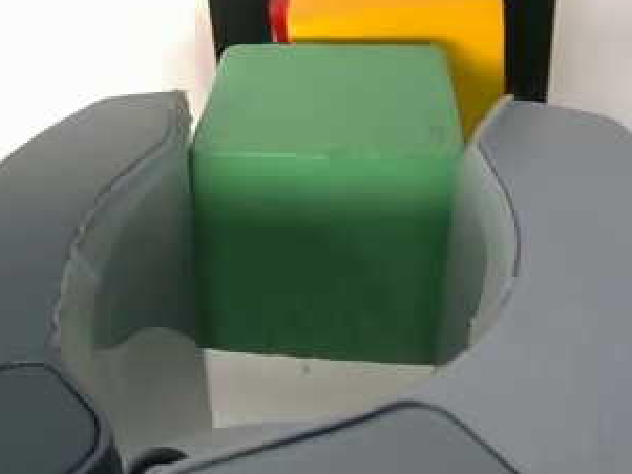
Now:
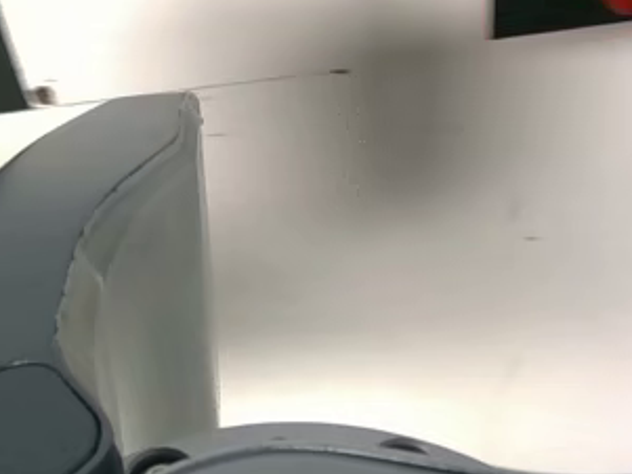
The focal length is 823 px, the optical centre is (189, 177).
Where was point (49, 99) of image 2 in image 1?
out of view
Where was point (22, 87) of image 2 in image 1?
out of view
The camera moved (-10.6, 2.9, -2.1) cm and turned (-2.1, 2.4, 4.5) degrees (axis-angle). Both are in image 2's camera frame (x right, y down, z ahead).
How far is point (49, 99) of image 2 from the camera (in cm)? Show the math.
Same point in image 1: out of view, so can't triangulate
Depth by eye ≈ 31.2 cm
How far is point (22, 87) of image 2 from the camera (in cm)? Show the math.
Same point in image 1: out of view, so can't triangulate
Depth by eye ≈ 30.9 cm
